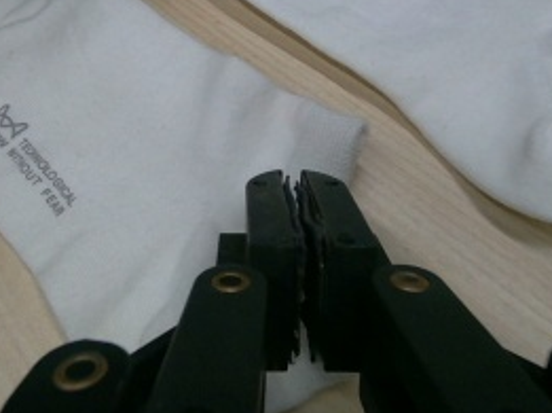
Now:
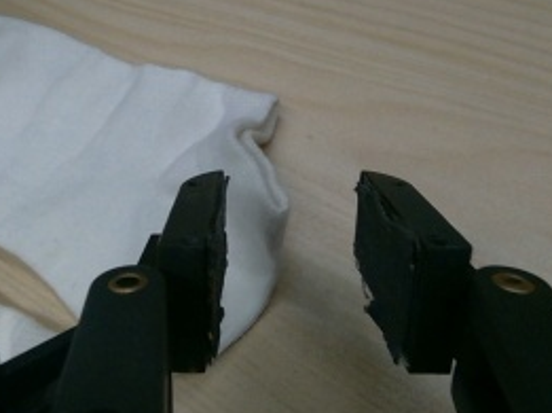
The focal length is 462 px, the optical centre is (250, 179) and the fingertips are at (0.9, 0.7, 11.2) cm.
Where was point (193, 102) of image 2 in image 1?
out of view
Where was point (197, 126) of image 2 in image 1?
out of view
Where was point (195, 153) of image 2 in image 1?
out of view
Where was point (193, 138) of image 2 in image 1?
out of view
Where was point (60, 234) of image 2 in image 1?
[429, 73]
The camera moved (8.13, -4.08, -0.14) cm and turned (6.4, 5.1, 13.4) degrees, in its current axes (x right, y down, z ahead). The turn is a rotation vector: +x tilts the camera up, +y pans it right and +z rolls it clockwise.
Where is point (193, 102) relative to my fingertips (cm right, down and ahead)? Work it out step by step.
In image 1: out of view, so can't triangulate
Depth ≈ 15.1 cm
Right of the camera = (x - centre x) * depth / focal length = (193 - 250) * 15.1 / 462 = -1.9 cm
Down from the camera = (y - centre y) * depth / focal length = (102 - 179) * 15.1 / 462 = -2.5 cm
Offset = (right, down, depth) - fingertips = (-1.9, -2.5, 15.1) - (0.9, 0.7, 11.2) = (-2.8, -3.2, 3.9) cm
Between the fingers? no
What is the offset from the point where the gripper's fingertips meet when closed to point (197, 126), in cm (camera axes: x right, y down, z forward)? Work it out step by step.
In image 1: out of view, so can't triangulate
Depth ≈ 14.4 cm
Right of the camera = (x - centre x) * depth / focal length = (197 - 250) * 14.4 / 462 = -1.7 cm
Down from the camera = (y - centre y) * depth / focal length = (126 - 179) * 14.4 / 462 = -1.7 cm
Offset = (right, down, depth) - fingertips = (-1.7, -1.7, 14.4) - (0.9, 0.7, 11.2) = (-2.6, -2.4, 3.2) cm
Between the fingers? no
